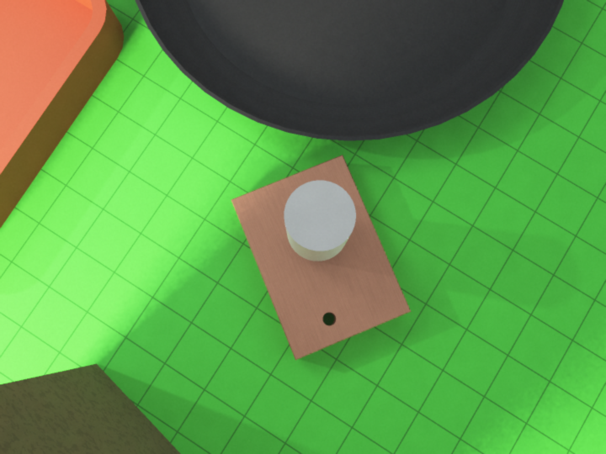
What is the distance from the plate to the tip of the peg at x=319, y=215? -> 0.048 m
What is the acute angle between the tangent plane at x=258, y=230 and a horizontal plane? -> 0 degrees
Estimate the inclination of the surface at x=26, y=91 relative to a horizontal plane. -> 0 degrees
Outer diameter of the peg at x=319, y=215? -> 0.033 m
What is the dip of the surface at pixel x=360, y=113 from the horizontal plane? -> 27 degrees
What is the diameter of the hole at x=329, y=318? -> 0.007 m
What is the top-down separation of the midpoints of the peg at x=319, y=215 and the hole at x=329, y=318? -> 0.047 m
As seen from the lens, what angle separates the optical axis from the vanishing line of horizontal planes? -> 81 degrees
